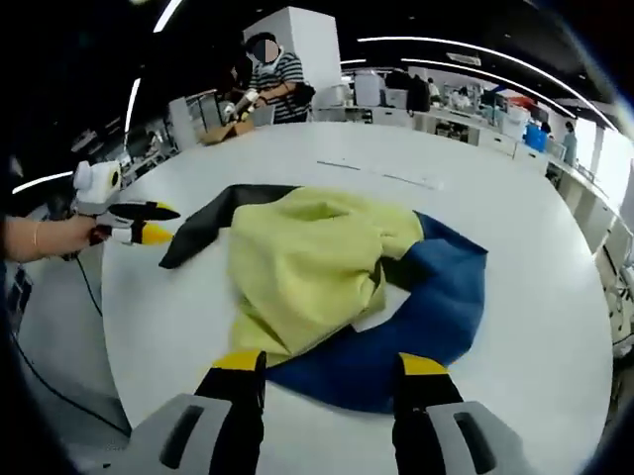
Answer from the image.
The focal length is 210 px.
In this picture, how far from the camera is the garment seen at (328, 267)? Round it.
Roughly 16 cm.
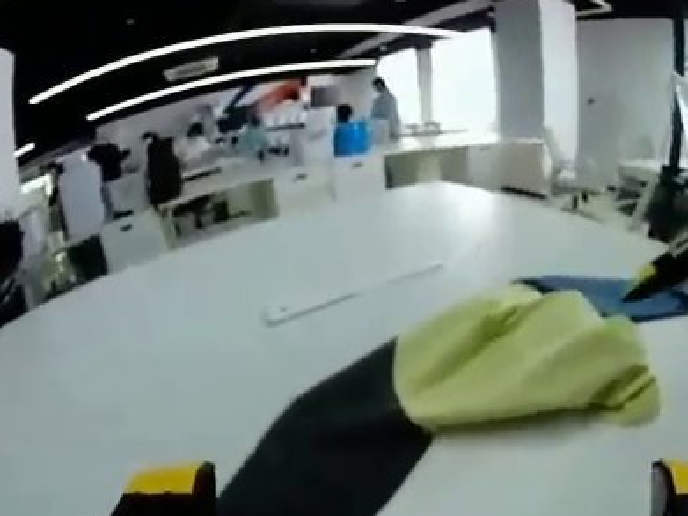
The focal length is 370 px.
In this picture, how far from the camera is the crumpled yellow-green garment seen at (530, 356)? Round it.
Roughly 28 cm.
